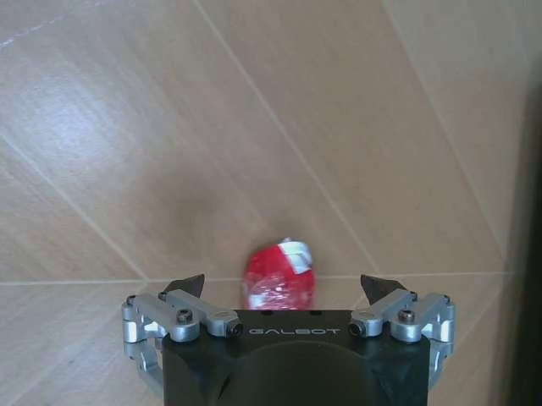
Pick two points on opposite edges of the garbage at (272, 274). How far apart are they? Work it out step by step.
Real size ≈ 5.2 cm
Edges: (243, 274), (313, 274)
Size in the image = 313 − 243 = 70 px
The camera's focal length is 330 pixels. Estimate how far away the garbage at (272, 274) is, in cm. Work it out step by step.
Distance from the camera = focal length × real size / size in the image = 330 × 5.2 / 70 = 24.5 cm
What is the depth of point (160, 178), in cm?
22.4
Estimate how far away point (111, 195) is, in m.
0.21
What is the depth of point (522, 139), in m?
0.37
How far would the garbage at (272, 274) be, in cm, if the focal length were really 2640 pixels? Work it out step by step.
Distance from the camera = focal length × real size / size in the image = 2640 × 5.2 / 70 = 196.1 cm
